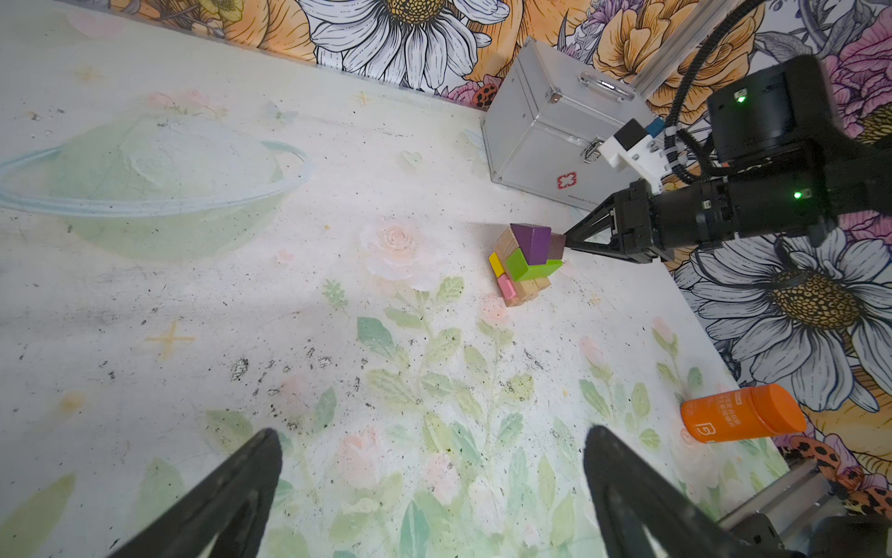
> Operator question: is the lime-green block at pixel (x=521, y=272) to the gripper's left in this view?
A: Yes B: No
B: No
> Compute the distance along the gripper's forward axis from the finger tips to the lime-green block at pixel (x=521, y=272).
A: 6.7in B: 10.7in C: 27.2in D: 17.0in
B: 10.7in
> How far must I push the gripper forward so the fingertips line up with the yellow block at pixel (x=494, y=258)?
A: 33.8in B: 20.7in C: 12.7in
C: 12.7in
> Relative to the gripper, is the yellow block at pixel (x=494, y=258) on the left?
A: Yes B: No
B: No
> The purple block at pixel (x=534, y=237): still ahead of the fingertips after they advance 20in in the direction they face?
A: No B: Yes
A: No
> On which side, left or right, of the fingers is the purple block at pixel (x=534, y=237)?
A: right B: left
A: right
